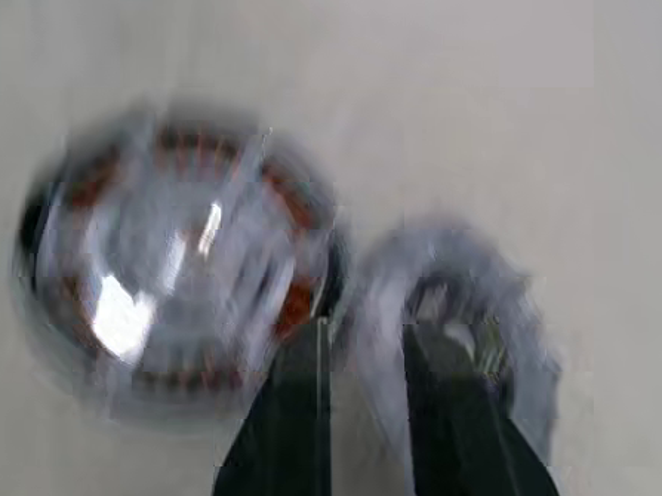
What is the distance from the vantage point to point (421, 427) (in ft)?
0.278

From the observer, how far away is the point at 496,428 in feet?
0.238

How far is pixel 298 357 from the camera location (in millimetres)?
85

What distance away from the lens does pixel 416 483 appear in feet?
0.279

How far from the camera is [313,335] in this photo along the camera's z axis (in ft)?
0.307

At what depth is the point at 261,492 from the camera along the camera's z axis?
0.212 ft

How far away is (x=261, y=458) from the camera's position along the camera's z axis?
0.069 meters

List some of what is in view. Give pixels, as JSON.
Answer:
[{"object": "spoked rotor", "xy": [178, 262]}]
